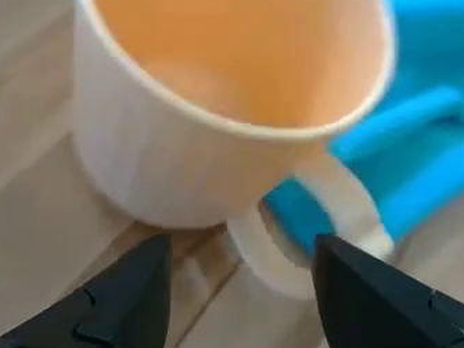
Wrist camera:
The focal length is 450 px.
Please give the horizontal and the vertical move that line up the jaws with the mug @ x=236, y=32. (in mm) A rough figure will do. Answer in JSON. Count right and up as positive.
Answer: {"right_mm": -1, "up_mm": 49}
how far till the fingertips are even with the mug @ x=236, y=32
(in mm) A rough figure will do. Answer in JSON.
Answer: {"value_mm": 72}
